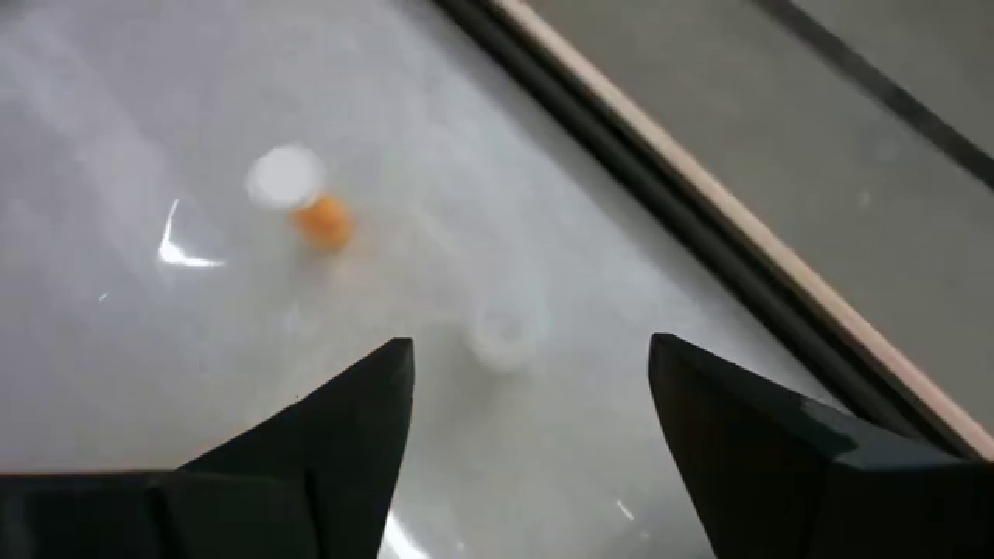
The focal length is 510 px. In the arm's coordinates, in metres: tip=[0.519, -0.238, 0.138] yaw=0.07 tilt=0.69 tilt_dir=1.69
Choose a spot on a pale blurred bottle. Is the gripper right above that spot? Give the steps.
Pale blurred bottle: pixel (503, 333)
Spot straight below the gripper: (529, 407)
Offset right in the picture ≈ -0.012 m
Offset up in the picture ≈ 0.034 m
Picture right, in the arm's axes = (cos(yaw), sin(yaw)) = (cos(0.07), sin(0.07)) = (0.998, 0.070)
Picture up, in the arm's axes = (-sin(yaw), cos(yaw)) = (-0.070, 0.998)
Move = offset right × picture right + offset up × picture up = -0.012 × (0.998, 0.070) + 0.034 × (-0.070, 0.998) = (-0.014, 0.033) m
Goal = tip + move = (0.519, -0.238) + (-0.014, 0.033) = (0.505, -0.205) m
Length of the move = √((-0.014)² + 0.033²) = 0.036 m
Lined up (within 0.02 m)? 0.036 ≥ 0.02, so no
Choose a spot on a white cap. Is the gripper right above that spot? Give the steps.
White cap: pixel (305, 197)
Spot straight below the gripper: (529, 407)
Offset right in the picture ≈ -0.087 m
Offset up in the picture ≈ 0.073 m
Picture right, in the arm's axes = (cos(yaw), sin(yaw)) = (cos(0.07), sin(0.07)) = (0.998, 0.070)
Picture up, in the arm's axes = (-sin(yaw), cos(yaw)) = (-0.070, 0.998)
Move = offset right × picture right + offset up × picture up = -0.087 × (0.998, 0.070) + 0.073 × (-0.070, 0.998) = (-0.092, 0.067) m
Goal = tip + move = (0.519, -0.238) + (-0.092, 0.067) = (0.427, -0.171) m
Length of the move = √((-0.092)² + 0.067²) = 0.114 m
Lined up (within 0.02 m)? 0.114 ≥ 0.02, so no
